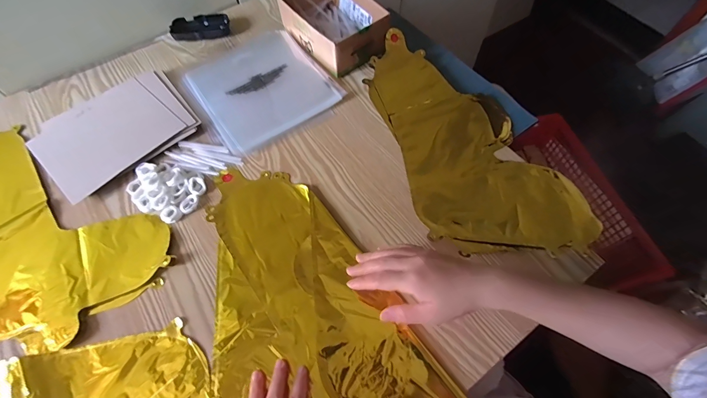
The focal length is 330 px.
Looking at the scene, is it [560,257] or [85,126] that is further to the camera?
[85,126]

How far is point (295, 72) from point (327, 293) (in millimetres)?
399

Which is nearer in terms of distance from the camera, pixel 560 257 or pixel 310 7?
pixel 560 257

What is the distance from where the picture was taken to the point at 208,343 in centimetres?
39.9

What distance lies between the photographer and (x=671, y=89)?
162.0 cm

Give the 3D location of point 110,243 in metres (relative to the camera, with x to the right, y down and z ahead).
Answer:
(-0.337, 0.062, 0.460)

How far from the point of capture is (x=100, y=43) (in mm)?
623

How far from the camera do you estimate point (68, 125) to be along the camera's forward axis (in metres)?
0.551

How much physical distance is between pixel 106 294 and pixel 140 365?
0.351 ft

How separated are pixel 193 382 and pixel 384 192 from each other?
336mm

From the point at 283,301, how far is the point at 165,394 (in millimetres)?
160

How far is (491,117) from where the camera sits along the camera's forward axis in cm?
56.4

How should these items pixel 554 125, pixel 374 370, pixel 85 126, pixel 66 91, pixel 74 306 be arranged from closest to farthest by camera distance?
pixel 374 370, pixel 74 306, pixel 85 126, pixel 66 91, pixel 554 125

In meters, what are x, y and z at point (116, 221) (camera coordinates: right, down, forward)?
(-0.341, 0.032, 0.478)

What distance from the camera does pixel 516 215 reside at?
0.461m

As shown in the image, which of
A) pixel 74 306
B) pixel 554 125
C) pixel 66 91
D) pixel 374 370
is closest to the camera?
pixel 374 370

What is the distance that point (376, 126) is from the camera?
1.808 ft

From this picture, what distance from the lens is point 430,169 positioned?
1.659 ft

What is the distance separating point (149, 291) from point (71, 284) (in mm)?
101

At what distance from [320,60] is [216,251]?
382mm

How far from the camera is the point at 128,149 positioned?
0.536 metres

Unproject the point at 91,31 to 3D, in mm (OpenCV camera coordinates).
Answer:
(-479, -306, 607)

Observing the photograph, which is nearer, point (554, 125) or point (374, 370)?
point (374, 370)
